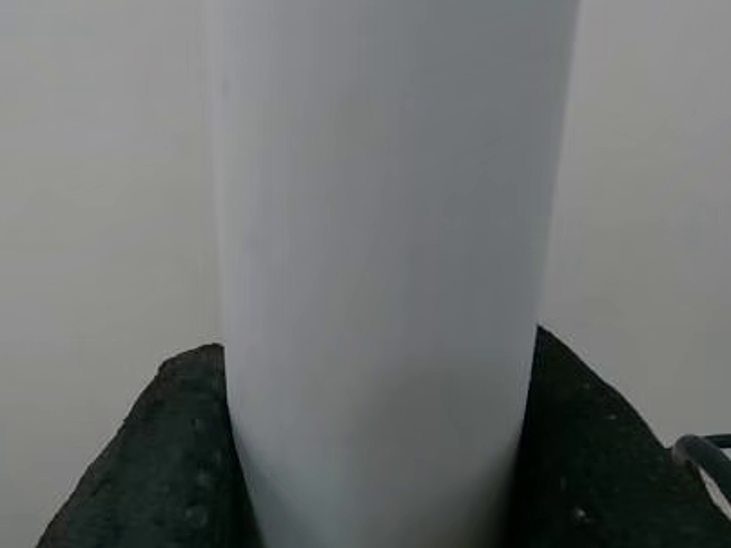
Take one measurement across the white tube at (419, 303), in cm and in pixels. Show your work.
Real size ≈ 2.9 cm
Edges: (224, 303), (536, 303)
Size in pixels = 536 - 224 = 312 px
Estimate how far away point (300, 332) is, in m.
0.062
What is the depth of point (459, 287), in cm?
6.1
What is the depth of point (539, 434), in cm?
7.3
